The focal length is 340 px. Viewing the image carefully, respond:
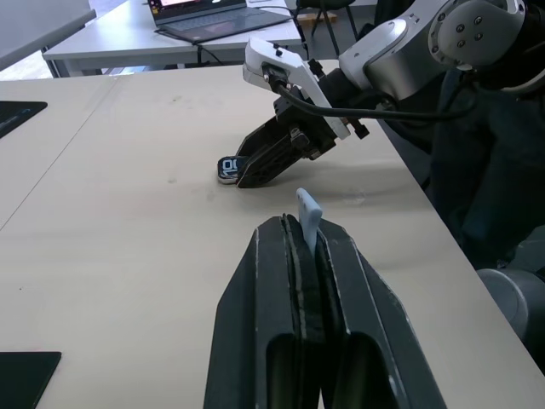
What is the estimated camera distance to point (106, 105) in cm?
50.2

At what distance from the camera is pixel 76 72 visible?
91.6cm

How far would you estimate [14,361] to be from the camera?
198 mm

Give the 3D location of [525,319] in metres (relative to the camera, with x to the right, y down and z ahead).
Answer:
(0.223, 0.100, 0.290)

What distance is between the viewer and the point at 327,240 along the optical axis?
0.075 metres

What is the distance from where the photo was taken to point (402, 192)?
1.016 ft

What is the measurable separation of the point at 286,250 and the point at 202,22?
108.4 cm

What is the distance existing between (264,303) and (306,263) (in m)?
0.015

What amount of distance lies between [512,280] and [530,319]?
1.34 inches

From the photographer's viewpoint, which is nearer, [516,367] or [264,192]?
[516,367]

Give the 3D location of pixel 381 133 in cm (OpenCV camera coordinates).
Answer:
(13.5, -8.7, 41.2)

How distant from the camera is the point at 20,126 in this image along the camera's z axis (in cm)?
45.3

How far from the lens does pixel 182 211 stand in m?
0.298

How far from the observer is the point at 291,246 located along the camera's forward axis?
0.075 m

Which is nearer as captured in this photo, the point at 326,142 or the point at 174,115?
the point at 326,142

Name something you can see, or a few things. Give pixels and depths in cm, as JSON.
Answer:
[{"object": "strap", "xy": [306, 214], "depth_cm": 7.5}]

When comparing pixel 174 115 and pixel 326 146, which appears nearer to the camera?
pixel 326 146
